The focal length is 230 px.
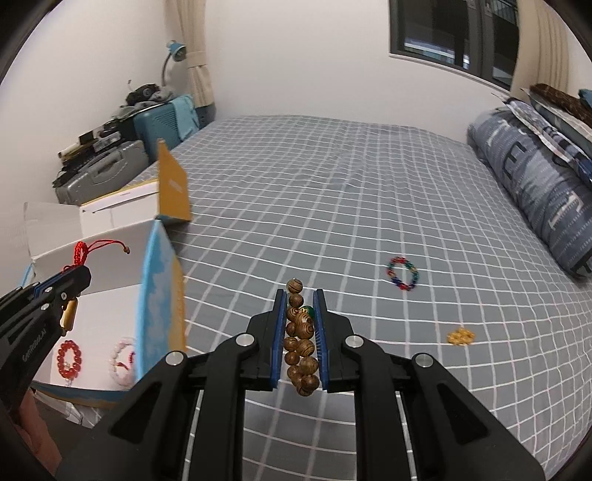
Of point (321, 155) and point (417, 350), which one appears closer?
point (417, 350)

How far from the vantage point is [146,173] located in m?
0.741

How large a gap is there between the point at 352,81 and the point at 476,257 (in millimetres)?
955

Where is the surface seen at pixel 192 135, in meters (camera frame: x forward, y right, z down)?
(0.978, -0.556, -0.535)

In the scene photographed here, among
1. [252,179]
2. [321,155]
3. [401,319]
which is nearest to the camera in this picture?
[401,319]

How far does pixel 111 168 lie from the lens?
25.32 inches

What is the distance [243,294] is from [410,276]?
0.895ft

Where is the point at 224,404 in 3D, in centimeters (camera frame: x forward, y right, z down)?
(4.5, -2.0, 4.2)

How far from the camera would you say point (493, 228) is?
1.531 feet

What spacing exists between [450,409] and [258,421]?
0.232 meters

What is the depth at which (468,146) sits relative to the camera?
85.7 cm

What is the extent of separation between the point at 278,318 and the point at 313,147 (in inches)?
33.51

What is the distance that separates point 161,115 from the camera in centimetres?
80.4

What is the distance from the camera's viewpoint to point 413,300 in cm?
31.2

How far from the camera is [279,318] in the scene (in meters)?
0.090

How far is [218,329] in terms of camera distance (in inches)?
11.01

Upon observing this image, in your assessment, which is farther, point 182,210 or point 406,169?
point 406,169

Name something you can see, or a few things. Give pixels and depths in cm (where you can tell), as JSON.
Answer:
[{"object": "many-coloured bead bracelet", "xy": [403, 278]}, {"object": "folded blue quilt", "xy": [536, 192]}, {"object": "wooden bead bracelet", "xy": [300, 340]}, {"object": "grey checked bed sheet", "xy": [332, 207], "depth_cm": 52.3}, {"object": "red bead bracelet", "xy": [69, 361]}]
